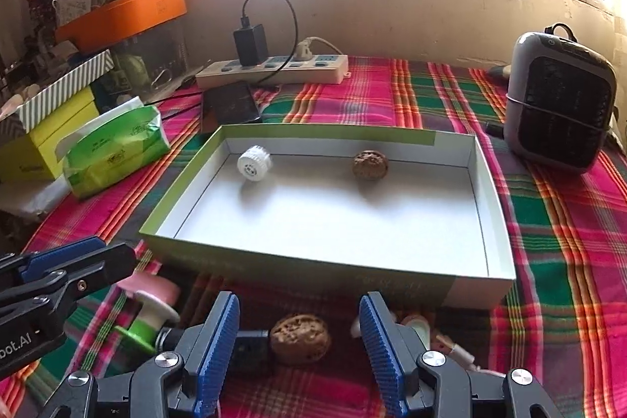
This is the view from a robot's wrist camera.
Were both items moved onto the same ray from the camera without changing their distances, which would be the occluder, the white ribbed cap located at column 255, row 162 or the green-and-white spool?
the green-and-white spool
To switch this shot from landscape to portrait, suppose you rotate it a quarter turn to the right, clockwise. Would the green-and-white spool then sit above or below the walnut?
above
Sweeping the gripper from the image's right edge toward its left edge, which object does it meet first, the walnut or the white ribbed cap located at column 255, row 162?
the walnut
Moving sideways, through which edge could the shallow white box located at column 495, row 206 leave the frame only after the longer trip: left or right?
left
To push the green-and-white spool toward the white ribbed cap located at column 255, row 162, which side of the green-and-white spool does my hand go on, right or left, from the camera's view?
left
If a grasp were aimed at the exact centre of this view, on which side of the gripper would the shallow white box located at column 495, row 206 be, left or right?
right
